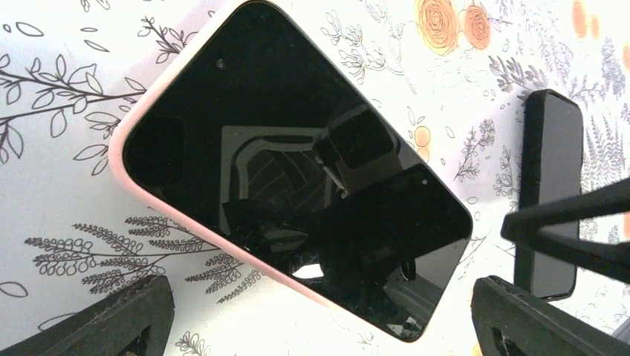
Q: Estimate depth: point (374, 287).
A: Approx. 0.131 m
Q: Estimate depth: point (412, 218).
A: Approx. 0.143 m
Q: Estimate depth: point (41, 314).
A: Approx. 0.083 m
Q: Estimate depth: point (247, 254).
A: Approx. 0.102 m
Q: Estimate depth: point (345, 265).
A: Approx. 0.123 m
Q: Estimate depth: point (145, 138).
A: Approx. 0.085 m
